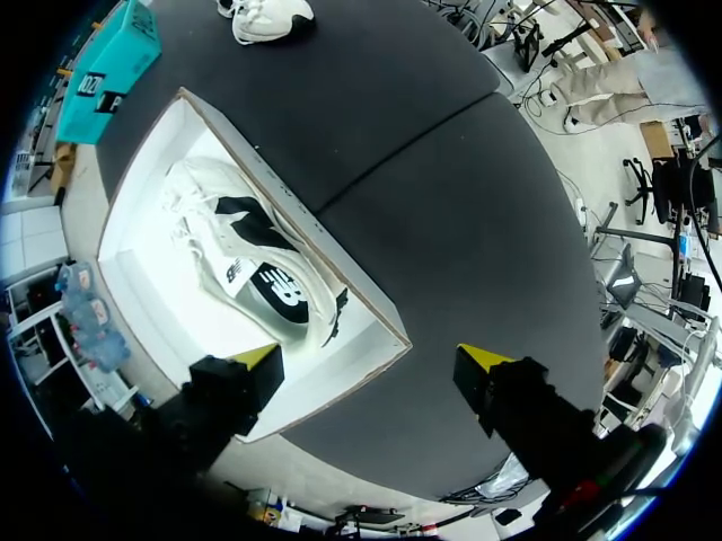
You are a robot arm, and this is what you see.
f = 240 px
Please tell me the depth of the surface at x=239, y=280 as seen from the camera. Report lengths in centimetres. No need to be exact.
20
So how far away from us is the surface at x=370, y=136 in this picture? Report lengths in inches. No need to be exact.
10
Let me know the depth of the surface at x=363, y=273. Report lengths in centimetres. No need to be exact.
28
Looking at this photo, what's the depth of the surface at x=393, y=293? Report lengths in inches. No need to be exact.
12
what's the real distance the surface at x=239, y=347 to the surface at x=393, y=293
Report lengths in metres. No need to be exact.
0.24
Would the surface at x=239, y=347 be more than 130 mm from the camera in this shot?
Yes.
